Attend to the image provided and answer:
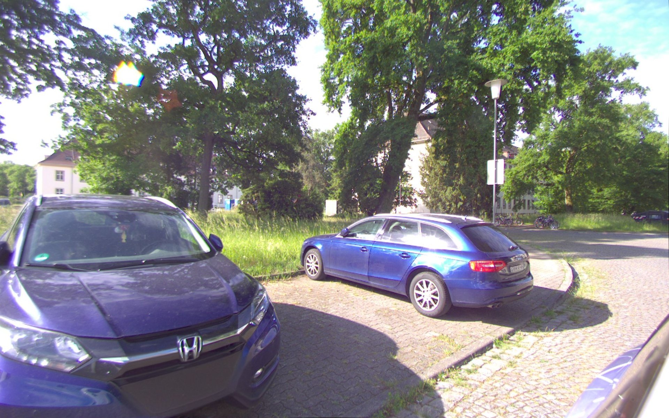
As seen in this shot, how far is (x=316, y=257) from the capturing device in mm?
7307

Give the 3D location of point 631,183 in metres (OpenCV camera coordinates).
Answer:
(46.73, -3.19, 53.57)

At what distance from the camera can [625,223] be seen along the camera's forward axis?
1124 inches

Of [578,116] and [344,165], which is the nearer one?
[344,165]

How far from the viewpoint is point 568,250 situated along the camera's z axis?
1365 cm

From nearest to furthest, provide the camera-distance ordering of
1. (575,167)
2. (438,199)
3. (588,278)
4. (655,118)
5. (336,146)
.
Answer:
(588,278)
(336,146)
(438,199)
(575,167)
(655,118)

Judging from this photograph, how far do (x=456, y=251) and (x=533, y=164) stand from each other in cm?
5146

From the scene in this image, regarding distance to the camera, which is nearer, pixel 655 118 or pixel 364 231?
pixel 364 231

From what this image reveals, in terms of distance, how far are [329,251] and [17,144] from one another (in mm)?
24704

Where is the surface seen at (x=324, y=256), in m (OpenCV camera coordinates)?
(-0.10, 1.00, 6.91)

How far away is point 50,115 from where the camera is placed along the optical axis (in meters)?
41.5

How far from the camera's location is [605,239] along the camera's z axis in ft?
59.4

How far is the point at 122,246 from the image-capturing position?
383 centimetres

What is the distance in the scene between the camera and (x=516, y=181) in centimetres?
5373

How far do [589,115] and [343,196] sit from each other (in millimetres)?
37773

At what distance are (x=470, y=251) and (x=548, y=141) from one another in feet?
164

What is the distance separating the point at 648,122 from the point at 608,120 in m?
33.2

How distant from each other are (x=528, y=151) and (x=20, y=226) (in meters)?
55.9

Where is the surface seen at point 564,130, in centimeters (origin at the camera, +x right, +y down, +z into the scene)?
(3009, -925, 4444)

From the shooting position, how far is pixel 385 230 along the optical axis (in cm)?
595

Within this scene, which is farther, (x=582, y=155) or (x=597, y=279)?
(x=582, y=155)

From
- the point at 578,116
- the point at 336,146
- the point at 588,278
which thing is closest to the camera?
the point at 588,278

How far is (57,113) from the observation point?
4244cm
